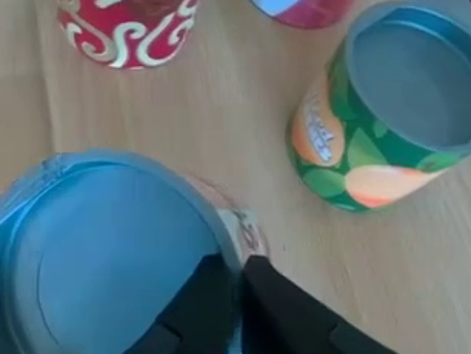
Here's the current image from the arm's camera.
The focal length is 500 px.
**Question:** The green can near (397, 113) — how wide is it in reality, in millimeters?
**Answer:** Somewhere near 56 millimeters.

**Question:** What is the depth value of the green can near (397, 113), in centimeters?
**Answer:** The green can near (397, 113) sits about 17.3 centimeters away.

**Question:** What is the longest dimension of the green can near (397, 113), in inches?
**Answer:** My estimate is 3.3 inches.

